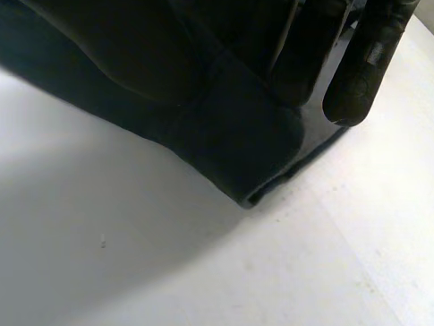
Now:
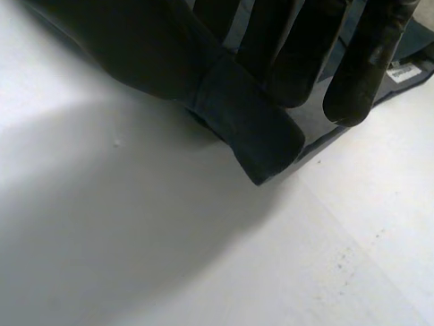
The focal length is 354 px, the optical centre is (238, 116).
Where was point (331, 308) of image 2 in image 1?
[264, 228]
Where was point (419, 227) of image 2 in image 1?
[384, 195]
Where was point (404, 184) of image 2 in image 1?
[379, 156]
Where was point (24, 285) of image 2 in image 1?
out of view
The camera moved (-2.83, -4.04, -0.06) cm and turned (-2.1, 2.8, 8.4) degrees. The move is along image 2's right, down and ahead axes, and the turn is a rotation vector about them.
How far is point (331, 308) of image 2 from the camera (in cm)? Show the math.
Match in image 1: (264, 228)
Lens distortion: small
Without the rotation = (264, 228) rotated by (2.1, -2.8, -8.4) degrees = (261, 210)
Shift in y = 210 - 308 = -98 px
Pixels from centre = 210 - 116 = 94 px
Depth = (focal length × move down - pixels from centre × move ahead) / shift = (354 × (-4.04) - 94 × (-0.06)) / (-98) = (-1430.16 - (-5.64)) / (-98) = -1424.52 / (-98) = 14.5 cm
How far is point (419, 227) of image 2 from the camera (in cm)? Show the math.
Match in image 1: (384, 195)
Lens distortion: small
Without the rotation = (384, 195) rotated by (2.1, -2.8, -8.4) degrees = (372, 160)
Shift in y = 160 - 227 = -67 px
Pixels from centre = 160 - 116 = 44 px
Depth = (focal length × move down - pixels from centre × move ahead) / shift = (354 × (-4.04) - 44 × (-0.06)) / (-67) = (-1430.16 - (-2.64)) / (-67) = -1427.52 / (-67) = 21.3 cm
